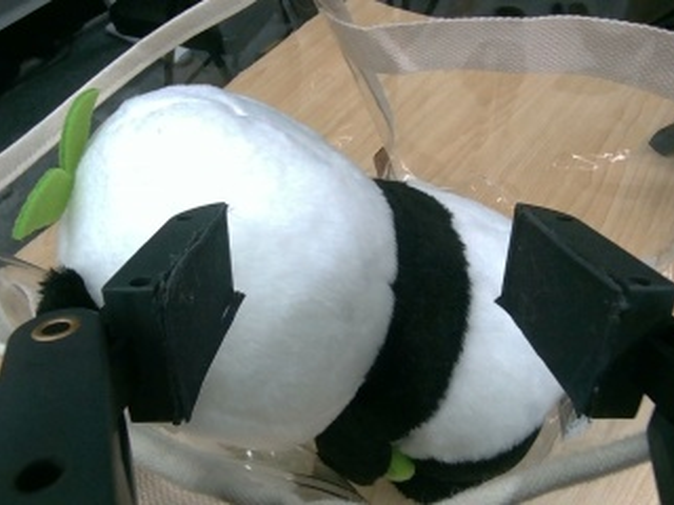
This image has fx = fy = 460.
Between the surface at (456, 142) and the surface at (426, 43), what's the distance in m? 0.197
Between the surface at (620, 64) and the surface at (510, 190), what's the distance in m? 0.159
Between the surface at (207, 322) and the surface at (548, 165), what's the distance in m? 0.345
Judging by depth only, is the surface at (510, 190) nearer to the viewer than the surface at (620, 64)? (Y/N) N
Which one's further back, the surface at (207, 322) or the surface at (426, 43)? surface at (426, 43)
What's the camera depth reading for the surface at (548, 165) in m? 0.363
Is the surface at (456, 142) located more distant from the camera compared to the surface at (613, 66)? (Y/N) Y
